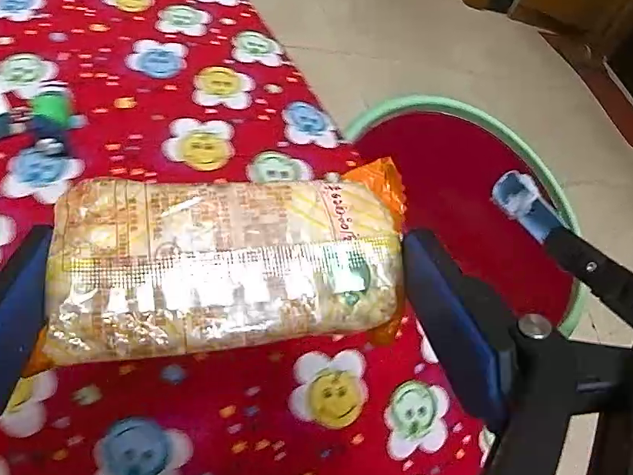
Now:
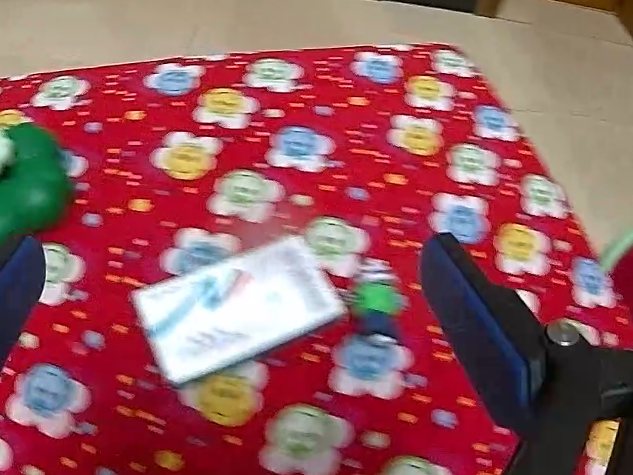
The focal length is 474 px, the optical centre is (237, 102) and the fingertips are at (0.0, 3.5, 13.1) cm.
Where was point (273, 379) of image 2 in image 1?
out of view
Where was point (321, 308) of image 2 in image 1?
out of view
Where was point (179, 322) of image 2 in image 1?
out of view
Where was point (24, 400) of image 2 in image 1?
out of view
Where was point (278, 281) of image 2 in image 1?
out of view
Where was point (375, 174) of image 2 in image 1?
[80, 23]
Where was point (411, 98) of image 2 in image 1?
out of view
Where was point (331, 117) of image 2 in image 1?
out of view
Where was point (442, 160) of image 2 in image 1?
[151, 16]
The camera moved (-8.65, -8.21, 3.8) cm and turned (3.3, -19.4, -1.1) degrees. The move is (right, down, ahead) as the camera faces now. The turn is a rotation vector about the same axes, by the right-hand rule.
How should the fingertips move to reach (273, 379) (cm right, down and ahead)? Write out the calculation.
Same point in image 1: out of view, so can't triangulate
Depth ≈ 19.8 cm
Right of the camera ≈ 1.7 cm
Down from the camera ≈ 13.2 cm
Offset = (right, down, depth) - fingertips = (1.7, 13.2, 19.8) - (0.0, 3.5, 13.1) = (1.7, 9.7, 6.7) cm
Between the fingers? no
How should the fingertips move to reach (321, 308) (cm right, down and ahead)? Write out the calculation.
Same point in image 1: out of view, so can't triangulate
Depth ≈ 20.7 cm
Right of the camera ≈ 4.0 cm
Down from the camera ≈ 9.7 cm
Offset = (right, down, depth) - fingertips = (4.0, 9.7, 20.7) - (0.0, 3.5, 13.1) = (4.0, 6.2, 7.6) cm
Between the fingers? no
